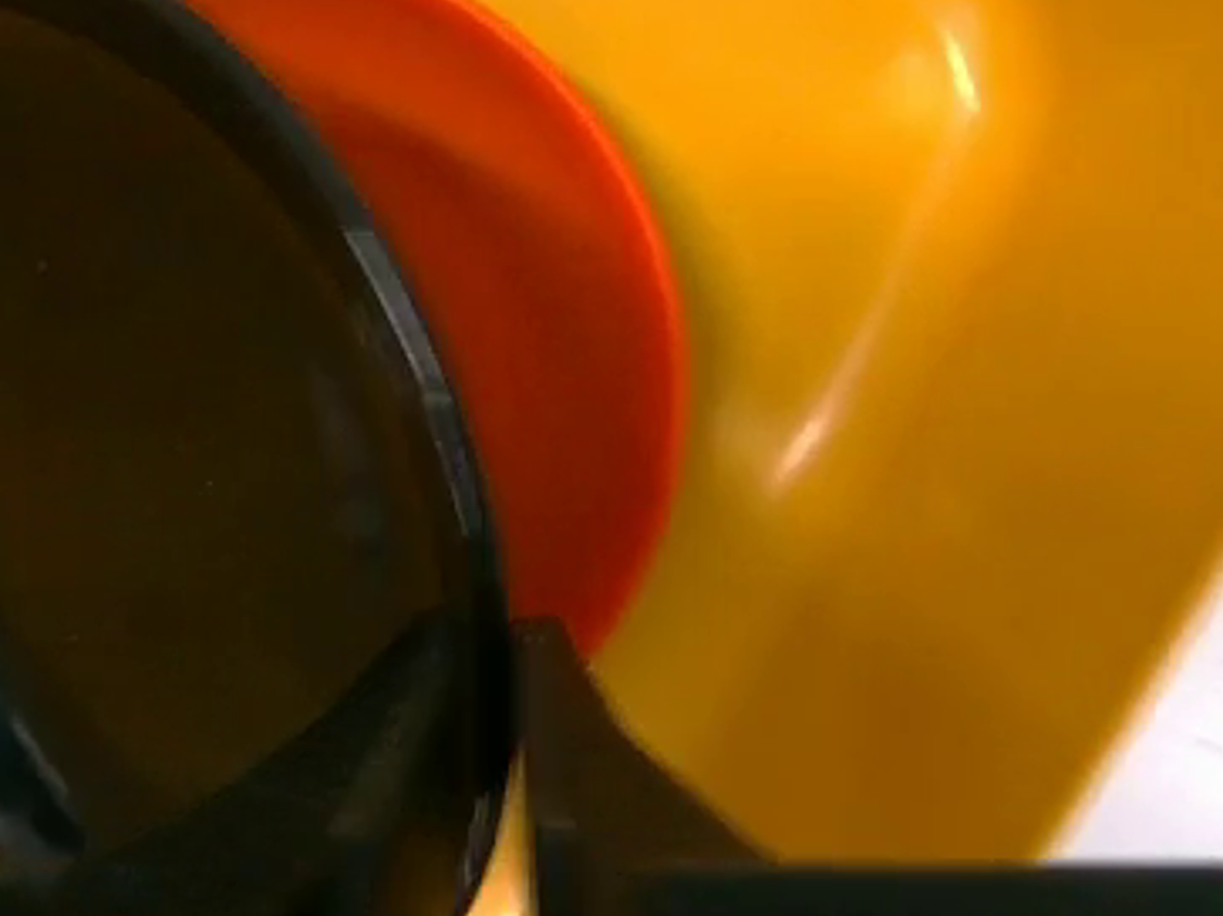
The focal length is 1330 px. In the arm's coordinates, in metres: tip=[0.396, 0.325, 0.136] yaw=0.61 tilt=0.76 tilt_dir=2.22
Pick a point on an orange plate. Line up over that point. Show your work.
Orange plate: pixel (513, 210)
Spot straight below the gripper: (486, 641)
Gap right in the image ≈ -0.002 m
Gap up in the image ≈ 0.055 m
Image right, in the arm's axes = (cos(yaw), sin(yaw)) = (cos(0.61), sin(0.61)) = (0.820, 0.573)
Image up, in the arm's axes = (-sin(yaw), cos(yaw)) = (-0.573, 0.820)
Move = gap right * image right + gap up * image up = -0.002 * (0.820, 0.573) + 0.055 * (-0.573, 0.820) = (-0.033, 0.044) m
New position = tip + move = (0.396, 0.325) + (-0.033, 0.044) = (0.363, 0.369) m
Length of the move = sqrt((-0.033)^2 + 0.044^2) = 0.055 m
Lined up already (within 0.02 m)? 0.055 >= 0.02, so no
